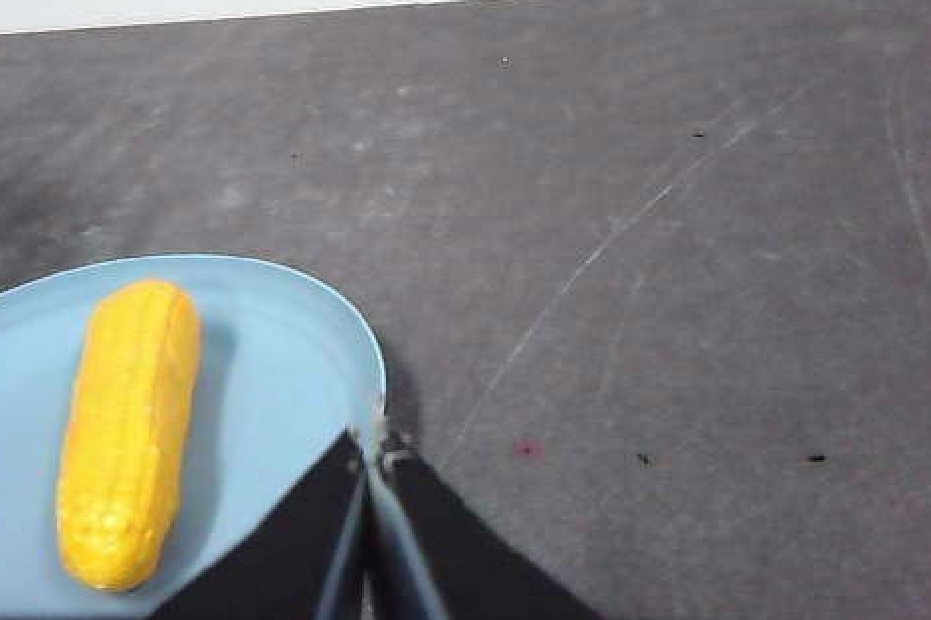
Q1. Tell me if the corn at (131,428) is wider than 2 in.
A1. no

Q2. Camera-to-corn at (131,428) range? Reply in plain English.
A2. Estimated at 10.7 in.

